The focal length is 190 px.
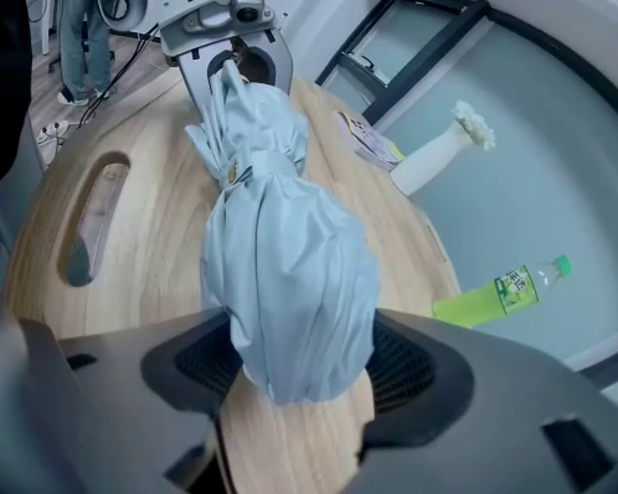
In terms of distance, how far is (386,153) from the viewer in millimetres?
509

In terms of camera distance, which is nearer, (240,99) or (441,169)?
(240,99)

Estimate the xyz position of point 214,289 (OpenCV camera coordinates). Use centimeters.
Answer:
(-4.2, 2.0, 7.8)

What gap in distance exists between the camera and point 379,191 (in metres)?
0.392

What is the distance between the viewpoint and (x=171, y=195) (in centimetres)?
13.6

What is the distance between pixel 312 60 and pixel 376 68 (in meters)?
0.640

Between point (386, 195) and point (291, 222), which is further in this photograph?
point (386, 195)

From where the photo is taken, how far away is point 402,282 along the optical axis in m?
0.287

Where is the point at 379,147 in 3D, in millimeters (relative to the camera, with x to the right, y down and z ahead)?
(215, -297, 493)

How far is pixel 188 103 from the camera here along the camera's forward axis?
0.592 feet

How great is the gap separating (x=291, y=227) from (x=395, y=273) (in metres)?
0.263

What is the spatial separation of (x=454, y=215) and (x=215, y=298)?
39.29 inches

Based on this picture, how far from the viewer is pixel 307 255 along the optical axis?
2.68 inches

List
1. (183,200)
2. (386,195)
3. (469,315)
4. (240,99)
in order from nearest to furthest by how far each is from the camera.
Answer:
(240,99) < (183,200) < (469,315) < (386,195)

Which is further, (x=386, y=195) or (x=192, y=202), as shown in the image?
(x=386, y=195)

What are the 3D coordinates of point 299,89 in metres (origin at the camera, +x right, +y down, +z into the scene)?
(-0.028, -0.468, 0.440)

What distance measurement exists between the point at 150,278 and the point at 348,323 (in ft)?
0.422

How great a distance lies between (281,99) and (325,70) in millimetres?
1903

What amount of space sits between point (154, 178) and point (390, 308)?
1.010 ft

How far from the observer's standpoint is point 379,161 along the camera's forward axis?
47.1cm

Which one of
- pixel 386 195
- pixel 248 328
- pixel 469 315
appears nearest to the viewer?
pixel 248 328

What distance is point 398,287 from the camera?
0.275m

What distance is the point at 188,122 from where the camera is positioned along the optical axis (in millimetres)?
171
